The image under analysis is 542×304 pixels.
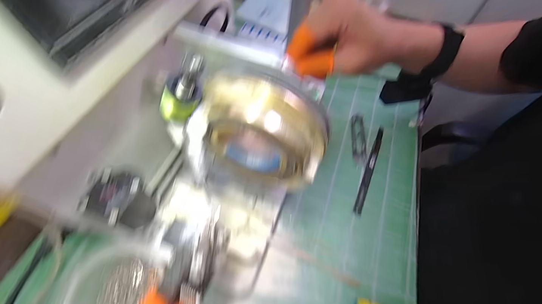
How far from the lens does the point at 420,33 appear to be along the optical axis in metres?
0.266

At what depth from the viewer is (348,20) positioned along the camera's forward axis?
0.765ft

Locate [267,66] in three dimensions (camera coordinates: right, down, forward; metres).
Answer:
(-0.002, -0.062, 0.177)

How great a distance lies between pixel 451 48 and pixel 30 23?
1.215ft

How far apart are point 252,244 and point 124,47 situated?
0.228 m

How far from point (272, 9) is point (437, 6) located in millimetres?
335

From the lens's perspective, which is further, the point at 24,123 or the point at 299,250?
the point at 299,250

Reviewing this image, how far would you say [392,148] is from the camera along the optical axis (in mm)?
391

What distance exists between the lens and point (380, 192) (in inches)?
13.97

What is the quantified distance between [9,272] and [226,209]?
263mm

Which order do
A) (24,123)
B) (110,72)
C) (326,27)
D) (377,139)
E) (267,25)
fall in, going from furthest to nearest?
(267,25) → (377,139) → (326,27) → (110,72) → (24,123)

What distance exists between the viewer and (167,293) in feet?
0.544

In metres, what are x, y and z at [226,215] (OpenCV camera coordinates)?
(-0.053, 0.075, 0.291)

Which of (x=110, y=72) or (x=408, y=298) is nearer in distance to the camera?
(x=110, y=72)

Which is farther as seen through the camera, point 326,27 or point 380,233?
point 380,233

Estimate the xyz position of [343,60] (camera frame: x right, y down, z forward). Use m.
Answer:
(0.073, -0.093, 0.250)

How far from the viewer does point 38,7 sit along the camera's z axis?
11.8 cm

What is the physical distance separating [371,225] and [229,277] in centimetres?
19.1

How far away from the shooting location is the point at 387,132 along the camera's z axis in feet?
1.314

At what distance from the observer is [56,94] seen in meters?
0.142

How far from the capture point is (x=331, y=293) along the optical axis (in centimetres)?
28.4

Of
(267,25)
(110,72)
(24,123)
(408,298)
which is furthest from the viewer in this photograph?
(267,25)
